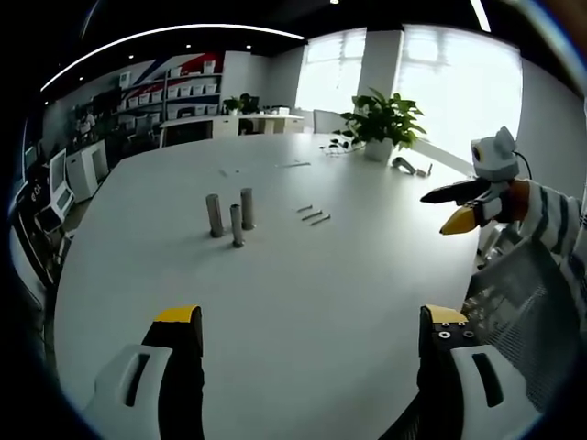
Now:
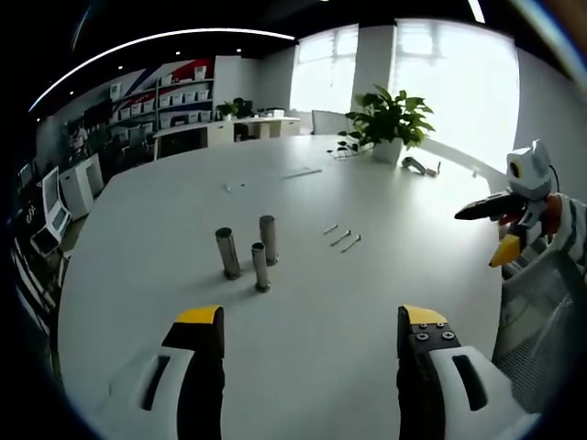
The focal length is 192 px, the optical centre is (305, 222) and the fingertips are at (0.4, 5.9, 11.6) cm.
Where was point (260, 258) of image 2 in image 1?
[236, 218]
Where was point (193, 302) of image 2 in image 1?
[182, 252]
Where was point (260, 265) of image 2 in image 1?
[236, 224]
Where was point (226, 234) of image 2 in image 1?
[213, 199]
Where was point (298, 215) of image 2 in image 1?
[280, 197]
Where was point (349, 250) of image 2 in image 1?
[318, 225]
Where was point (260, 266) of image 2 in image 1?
[236, 225]
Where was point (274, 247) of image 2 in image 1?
[251, 213]
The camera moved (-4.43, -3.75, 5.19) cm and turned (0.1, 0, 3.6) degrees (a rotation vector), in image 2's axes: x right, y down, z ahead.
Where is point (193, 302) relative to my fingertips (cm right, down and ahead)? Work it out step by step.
Same point in image 1: (182, 252)
Lens distortion: too large to triangulate
Depth by eye: about 18.3 cm
Right of the camera: about -13.0 cm
Down from the camera: about 9.4 cm
From the fingertips = (right, down, depth) - fingertips = (-13.0, 9.4, 18.3) - (0.4, 5.9, 11.6) = (-13.4, 3.5, 6.7) cm
Between the fingers? no
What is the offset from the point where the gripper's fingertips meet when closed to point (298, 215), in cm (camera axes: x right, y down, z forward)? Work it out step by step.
Same point in image 1: (280, 197)
Lens distortion: small
Without the rotation = (280, 197) rotated by (-0.1, 0, -3.6) degrees = (278, 199)
Disparity in x = 278 - 298 = -20 px
Pixels from centre = 278 - 305 = -27 px
Depth = (focal length * move right - pixels from centre * move ahead) / disparity = (192 * (-4.43) - (-27) * 5.19) / (-20) = (-850.56 - (-140.13)) / (-20) = -710.43 / (-20) = 35.5 cm
Right of the camera: about -1.3 cm
Down from the camera: about -1.1 cm
From the fingertips = (right, down, depth) - fingertips = (-1.3, -1.1, 35.5) - (0.4, 5.9, 11.6) = (-1.7, -7.0, 23.9) cm
Between the fingers? no
